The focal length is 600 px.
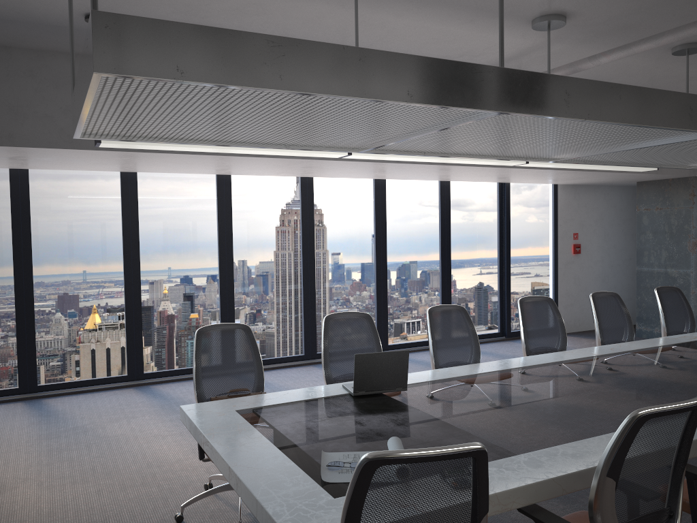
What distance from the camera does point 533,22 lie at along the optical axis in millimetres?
4494

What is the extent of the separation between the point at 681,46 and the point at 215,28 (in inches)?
184

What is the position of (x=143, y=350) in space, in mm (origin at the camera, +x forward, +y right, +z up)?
(7347, -2489, -1081)

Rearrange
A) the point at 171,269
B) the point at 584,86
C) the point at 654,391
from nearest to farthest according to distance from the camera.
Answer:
the point at 584,86 → the point at 654,391 → the point at 171,269

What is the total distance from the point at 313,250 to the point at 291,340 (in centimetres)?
126

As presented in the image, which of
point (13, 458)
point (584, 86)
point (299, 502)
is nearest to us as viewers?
point (299, 502)

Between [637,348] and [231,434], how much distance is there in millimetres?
3723

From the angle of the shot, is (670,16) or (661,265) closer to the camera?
(670,16)

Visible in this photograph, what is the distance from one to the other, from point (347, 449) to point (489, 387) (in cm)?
146

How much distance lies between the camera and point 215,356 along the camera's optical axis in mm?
4091

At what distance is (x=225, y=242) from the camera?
7743 millimetres

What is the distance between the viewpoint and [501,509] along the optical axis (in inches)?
94.0

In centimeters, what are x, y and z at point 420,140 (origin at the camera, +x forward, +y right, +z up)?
(352, 42, 70)

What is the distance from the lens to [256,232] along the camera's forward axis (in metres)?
7.94

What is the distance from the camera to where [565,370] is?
443 cm

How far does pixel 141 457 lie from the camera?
16.1 ft

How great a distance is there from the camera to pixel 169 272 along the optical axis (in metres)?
7.45

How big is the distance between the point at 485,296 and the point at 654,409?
7.70 m

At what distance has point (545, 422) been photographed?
3246mm

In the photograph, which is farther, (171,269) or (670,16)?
(171,269)

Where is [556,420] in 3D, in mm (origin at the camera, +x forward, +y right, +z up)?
(3279, 1130, -863)

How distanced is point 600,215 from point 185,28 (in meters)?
10.0
